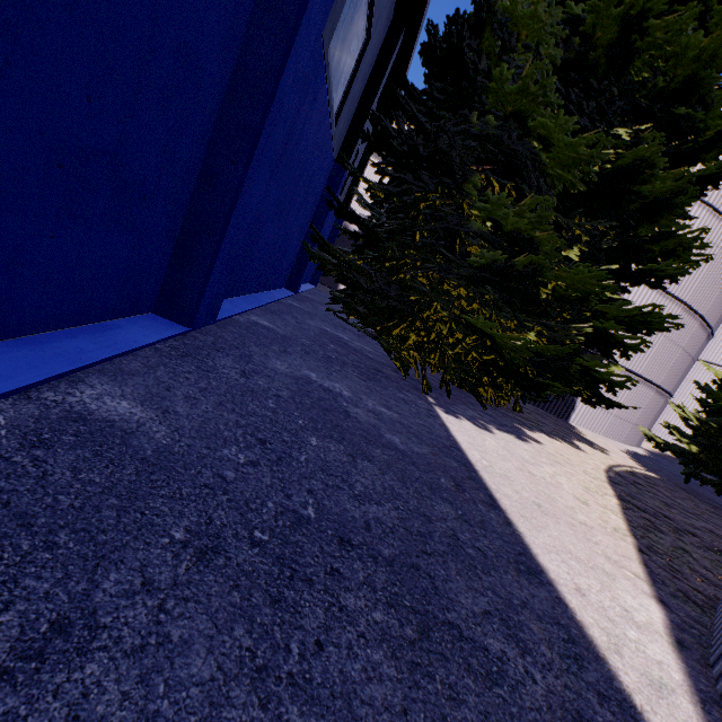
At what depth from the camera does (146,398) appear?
2.78 meters

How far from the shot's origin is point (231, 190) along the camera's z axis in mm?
4281

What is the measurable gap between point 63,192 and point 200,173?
1969 millimetres

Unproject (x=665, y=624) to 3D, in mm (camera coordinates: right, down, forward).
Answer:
(2523, 2186, 2996)

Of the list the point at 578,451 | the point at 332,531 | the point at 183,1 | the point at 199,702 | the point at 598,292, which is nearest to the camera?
the point at 199,702

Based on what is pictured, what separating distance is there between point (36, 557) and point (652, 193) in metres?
10.8

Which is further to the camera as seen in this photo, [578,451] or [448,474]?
[578,451]

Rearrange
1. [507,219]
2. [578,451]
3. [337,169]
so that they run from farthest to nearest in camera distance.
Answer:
[337,169] → [578,451] → [507,219]

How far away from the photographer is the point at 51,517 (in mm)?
1582

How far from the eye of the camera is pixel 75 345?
2.97 m

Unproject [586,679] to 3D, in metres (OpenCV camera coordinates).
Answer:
(1.28, 1.81, 2.05)

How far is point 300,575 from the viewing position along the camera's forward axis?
1864mm

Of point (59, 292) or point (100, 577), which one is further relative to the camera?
point (59, 292)

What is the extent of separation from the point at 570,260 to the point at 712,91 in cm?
554

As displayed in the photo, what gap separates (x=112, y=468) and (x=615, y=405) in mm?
12468

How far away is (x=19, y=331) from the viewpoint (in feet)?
8.81

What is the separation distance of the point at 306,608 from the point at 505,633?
1.26m

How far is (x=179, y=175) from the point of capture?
12.7 ft

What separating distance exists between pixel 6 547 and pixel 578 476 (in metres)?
7.47

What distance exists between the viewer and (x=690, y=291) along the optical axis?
1362cm

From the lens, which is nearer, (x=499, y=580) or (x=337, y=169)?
(x=499, y=580)

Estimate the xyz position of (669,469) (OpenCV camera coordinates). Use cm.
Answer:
(1197, 422, 1401)

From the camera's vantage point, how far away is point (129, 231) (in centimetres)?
344
